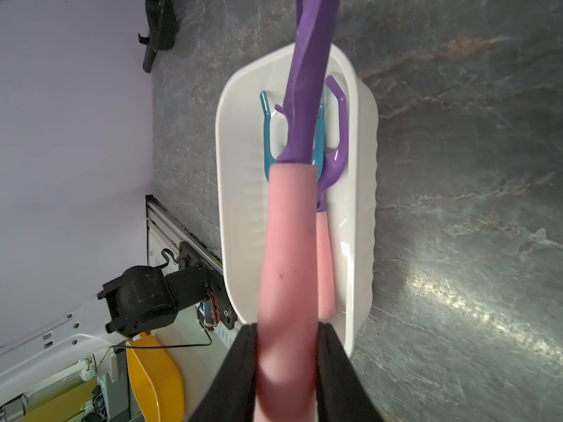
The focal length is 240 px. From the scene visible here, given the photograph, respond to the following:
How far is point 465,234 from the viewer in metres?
0.169

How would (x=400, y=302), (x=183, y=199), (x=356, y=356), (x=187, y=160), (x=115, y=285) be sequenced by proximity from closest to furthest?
(x=400, y=302) < (x=356, y=356) < (x=115, y=285) < (x=187, y=160) < (x=183, y=199)

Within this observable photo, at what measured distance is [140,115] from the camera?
54.0 cm

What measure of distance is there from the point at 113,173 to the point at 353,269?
59.4 cm

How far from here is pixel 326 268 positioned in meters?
0.233

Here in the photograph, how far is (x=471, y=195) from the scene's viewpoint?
6.46 inches

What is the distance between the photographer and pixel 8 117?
413 mm

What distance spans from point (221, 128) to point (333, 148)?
0.381ft

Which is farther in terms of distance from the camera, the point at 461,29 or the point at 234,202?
the point at 234,202

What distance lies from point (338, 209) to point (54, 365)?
0.372 metres

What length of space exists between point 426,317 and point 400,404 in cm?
8.8

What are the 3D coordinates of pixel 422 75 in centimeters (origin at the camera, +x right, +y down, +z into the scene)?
(10.5, -9.5, 17.4)

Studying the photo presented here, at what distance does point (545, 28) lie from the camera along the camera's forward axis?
0.131 metres

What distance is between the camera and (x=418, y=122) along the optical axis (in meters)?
0.180

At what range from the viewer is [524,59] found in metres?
0.138

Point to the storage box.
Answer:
(364,183)

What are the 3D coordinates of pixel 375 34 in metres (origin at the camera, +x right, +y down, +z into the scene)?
(0.078, -0.136, 0.192)

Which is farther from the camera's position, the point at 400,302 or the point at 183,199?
the point at 183,199

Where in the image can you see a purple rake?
(288, 256)
